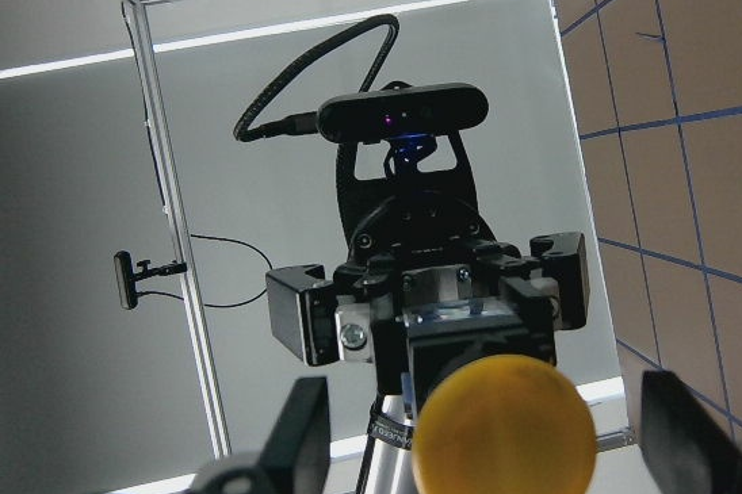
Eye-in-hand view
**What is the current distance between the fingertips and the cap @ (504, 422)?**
1.8 cm

